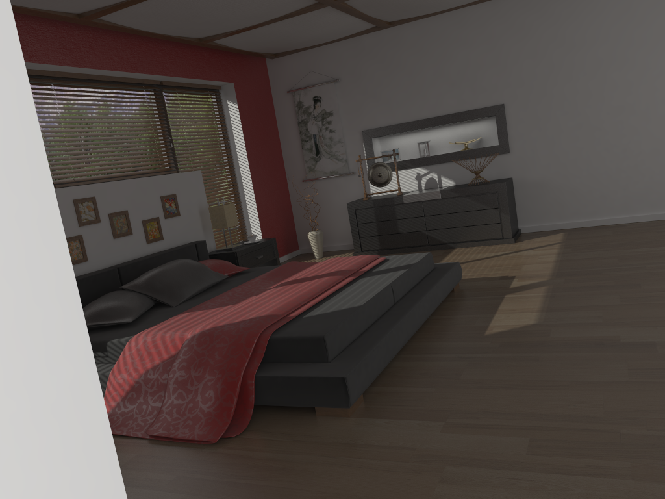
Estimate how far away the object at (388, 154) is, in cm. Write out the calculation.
Opposite edges: (381, 155), (399, 155)
Actual span ≈ 21.1 cm
Apparent span = 399 - 381 = 18 px
Focal length ≈ 580 px
Depth = focal length * actual span / apparent span = 580 * 21.1 / 18 = 679.9 cm
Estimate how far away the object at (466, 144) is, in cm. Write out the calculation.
Opposite edges: (449, 143), (481, 137)
Actual span ≈ 35.6 cm
Apparent span = sqrt((481 - 449)^2 + (143 - 137)^2) = 33 px
Depth = focal length * actual span / apparent span = 580 * 35.6 / 33 = 625.7 cm
